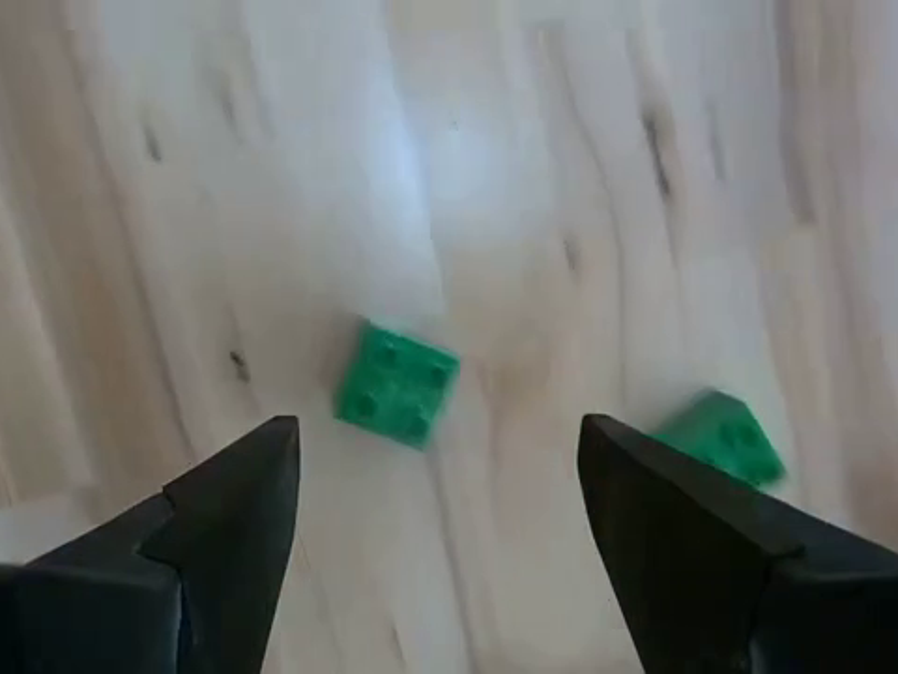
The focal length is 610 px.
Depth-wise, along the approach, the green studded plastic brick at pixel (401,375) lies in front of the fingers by 0.08 m.
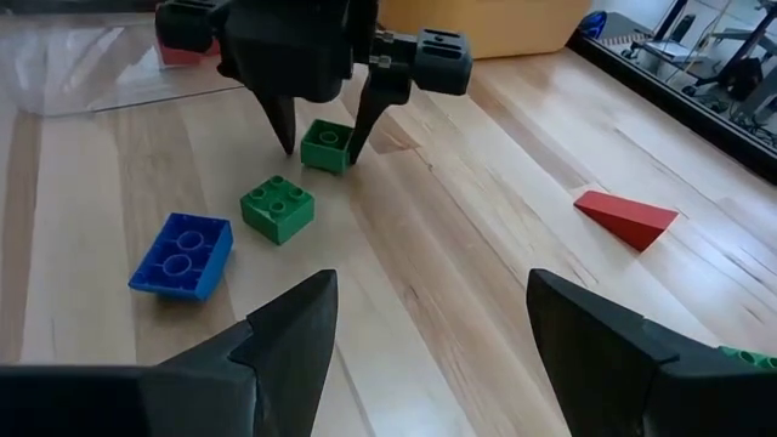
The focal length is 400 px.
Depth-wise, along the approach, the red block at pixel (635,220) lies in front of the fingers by 0.17 m.
